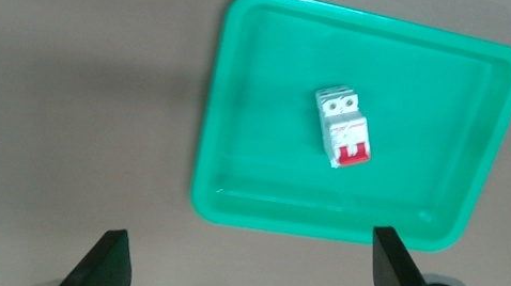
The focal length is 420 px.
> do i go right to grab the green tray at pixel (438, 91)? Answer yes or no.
yes
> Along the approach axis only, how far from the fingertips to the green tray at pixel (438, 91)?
31.0 centimeters
